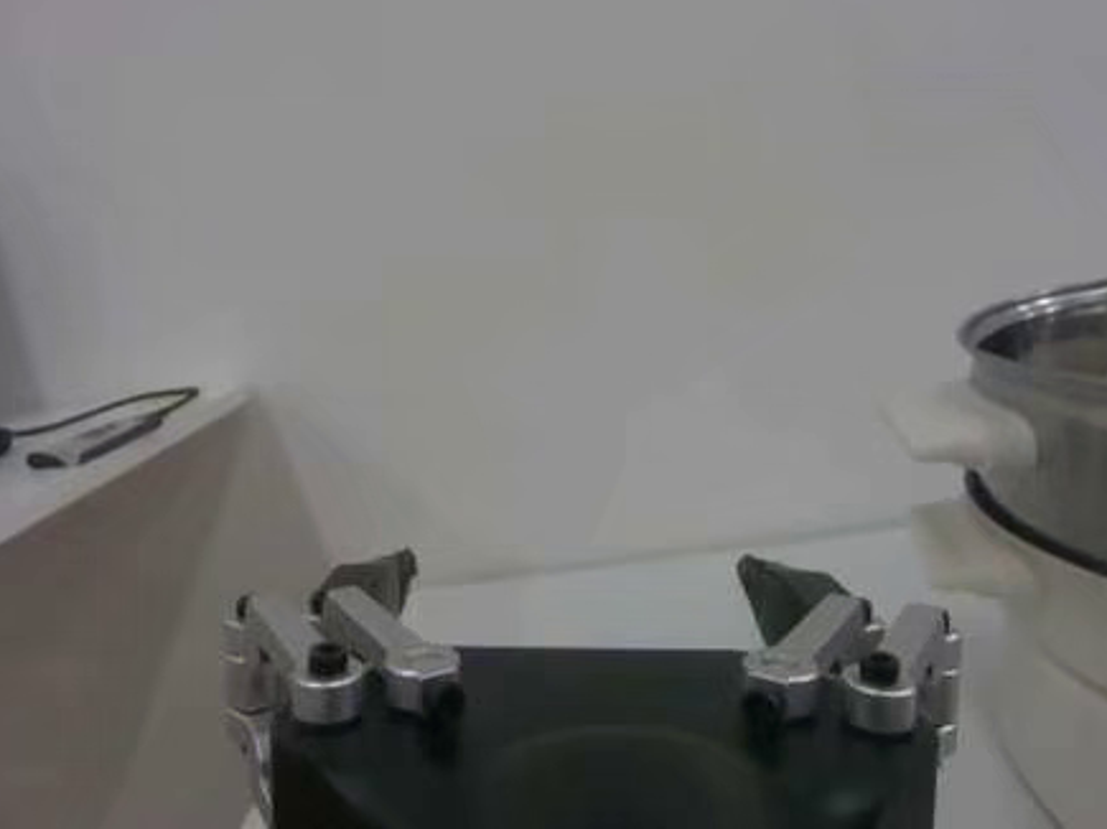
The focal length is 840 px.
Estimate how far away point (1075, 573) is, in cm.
31.6
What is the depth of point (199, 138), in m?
0.707
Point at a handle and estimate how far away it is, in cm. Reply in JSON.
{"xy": [955, 428], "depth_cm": 34.9}
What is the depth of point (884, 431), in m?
0.690
